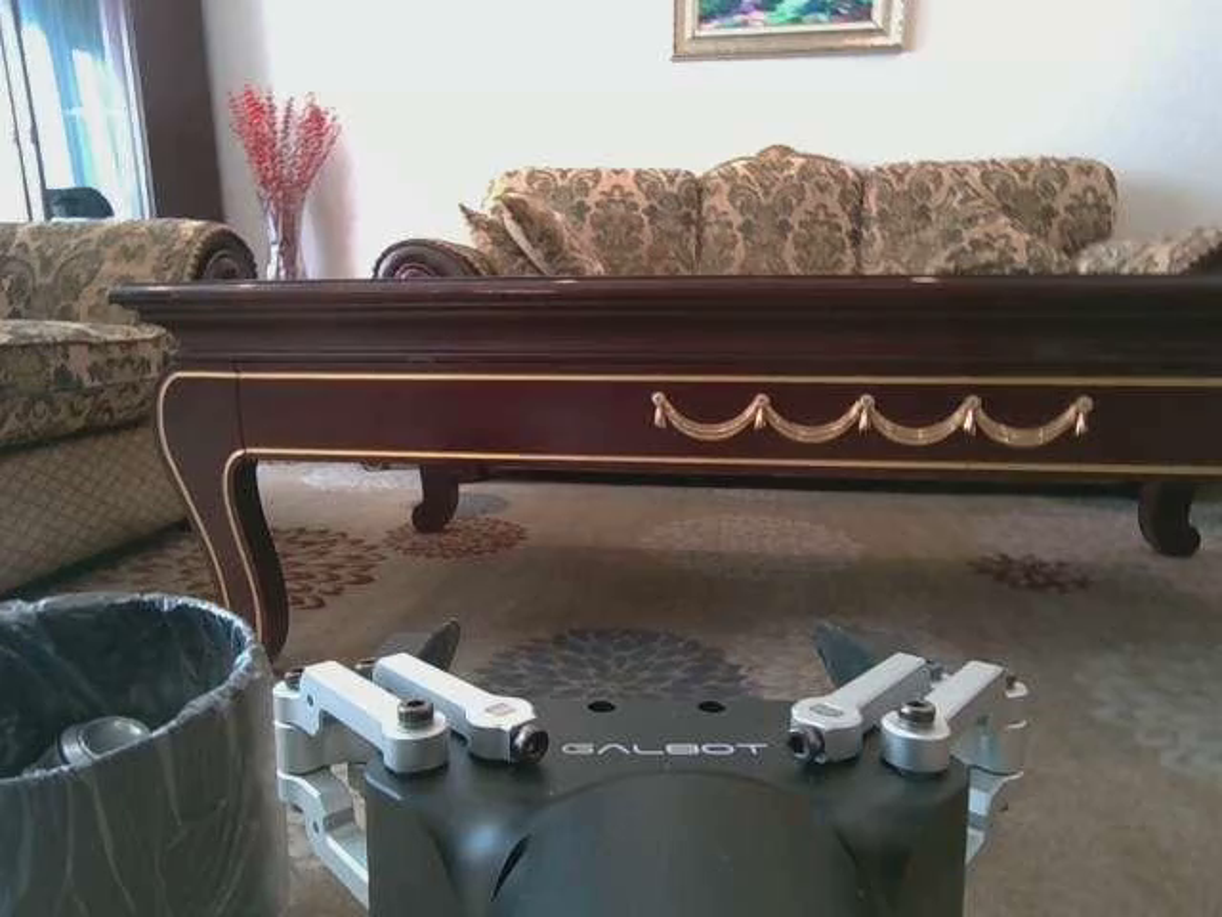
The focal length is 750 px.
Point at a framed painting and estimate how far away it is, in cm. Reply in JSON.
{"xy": [736, 39], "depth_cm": 263.1}
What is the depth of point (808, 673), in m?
1.00
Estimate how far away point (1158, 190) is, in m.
2.54
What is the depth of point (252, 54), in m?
2.86
